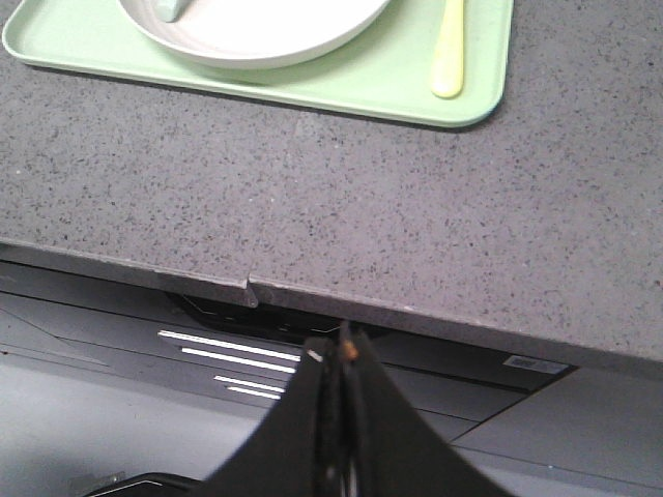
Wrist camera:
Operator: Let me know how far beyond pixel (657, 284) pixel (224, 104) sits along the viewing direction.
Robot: Estimated 3.1 inches.
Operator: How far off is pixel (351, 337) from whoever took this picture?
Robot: Roughly 4.5 inches.
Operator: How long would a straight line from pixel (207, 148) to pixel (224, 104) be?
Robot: Somewhere around 1.6 inches.
